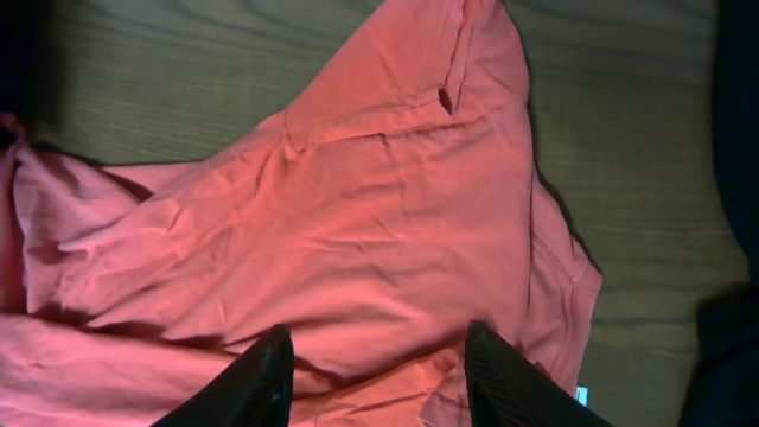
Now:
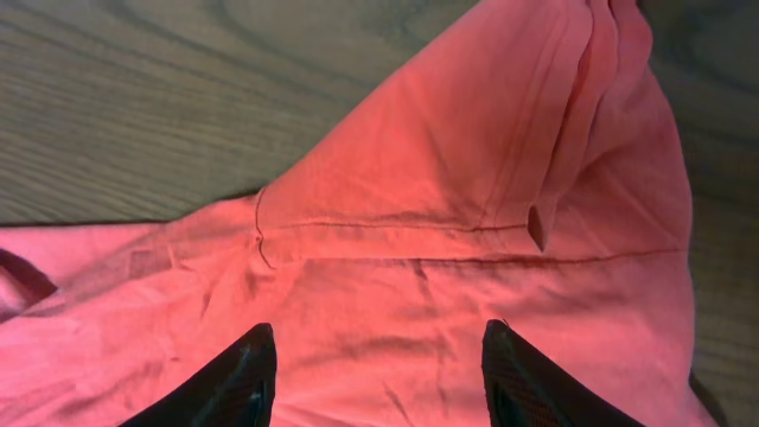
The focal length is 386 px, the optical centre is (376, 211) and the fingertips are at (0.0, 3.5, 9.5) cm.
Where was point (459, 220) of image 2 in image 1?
[403, 104]
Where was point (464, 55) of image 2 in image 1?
[398, 12]
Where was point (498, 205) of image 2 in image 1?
[423, 91]
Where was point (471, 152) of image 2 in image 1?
[407, 66]
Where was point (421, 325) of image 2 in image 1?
[389, 175]
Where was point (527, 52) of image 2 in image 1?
[434, 5]
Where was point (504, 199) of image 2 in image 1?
[426, 87]
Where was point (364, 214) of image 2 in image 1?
[349, 111]
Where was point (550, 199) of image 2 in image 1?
[454, 87]
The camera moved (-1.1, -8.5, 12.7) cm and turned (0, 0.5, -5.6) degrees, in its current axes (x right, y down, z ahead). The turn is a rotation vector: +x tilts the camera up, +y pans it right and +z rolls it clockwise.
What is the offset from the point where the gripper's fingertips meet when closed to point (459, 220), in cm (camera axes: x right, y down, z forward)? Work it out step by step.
Same point in image 1: (403, 104)
Lens distortion: small
Without the rotation = (403, 104) rotated by (0, -0.5, 5.6) degrees = (410, 107)
Disparity in y = 107 - 220 = -113 px
Pixels from centre = 107 - 211 = -104 px
Depth = (focal length × move down - pixels from centre × move ahead) / disparity = (386 × (-8.5) - (-104) × 12.7) / (-113) = (-3281 - (-1320.8)) / (-113) = -1960.2 / (-113) = 17.3 cm
Right of the camera = (x - centre x) × depth / focal length = (459 - 376) × 17.3 / 386 = 3.7 cm
Down from the camera = (y - centre y) × depth / focal length = (220 - 211) × 17.3 / 386 = 0.4 cm
From the fingertips = (right, down, depth) - fingertips = (3.7, 0.4, 17.3) - (0.0, 3.5, 9.5) = (3.7, -3.1, 7.8) cm
Would closing now pinch that exact spot? no
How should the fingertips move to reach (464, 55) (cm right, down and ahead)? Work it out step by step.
Same point in image 1: (398, 12)
Lens distortion: small
Without the rotation = (398, 12) rotated by (0, -0.5, 5.6) degrees = (414, 15)
Disparity in x = 414 - 464 = -50 px
Pixels from centre = 414 - 376 = 38 px
Depth = (focal length × move right - pixels from centre × move ahead) / disparity = (386 × (-1.1) - 38 × 12.7) / (-50) = (-424.6 - 482.6) / (-50) = -907.2 / (-50) = 18.1 cm
Right of the camera = (x - centre x) × depth / focal length = (464 - 376) × 18.1 / 386 = 4.1 cm
Down from the camera = (y - centre y) × depth / focal length = (55 - 211) × 18.1 / 386 = -7.3 cm
From the fingertips = (right, down, depth) - fingertips = (4.1, -7.3, 18.1) - (0.0, 3.5, 9.5) = (4.1, -10.8, 8.6) cm
Would closing now pinch that exact spot? no
